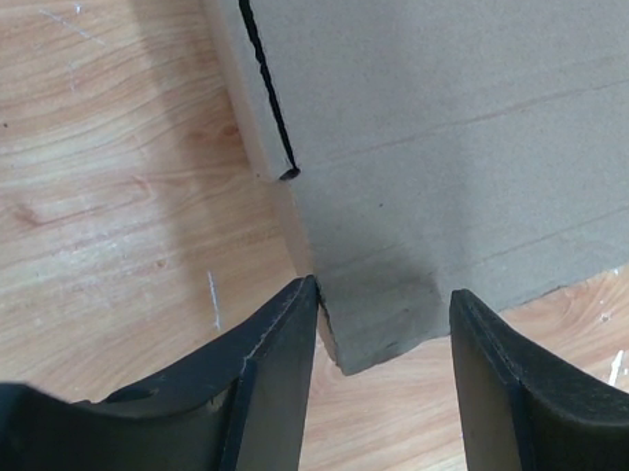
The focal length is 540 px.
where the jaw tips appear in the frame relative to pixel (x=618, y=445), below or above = above
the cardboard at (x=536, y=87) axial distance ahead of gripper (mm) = 55
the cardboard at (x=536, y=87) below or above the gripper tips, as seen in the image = above
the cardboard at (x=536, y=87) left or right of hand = right
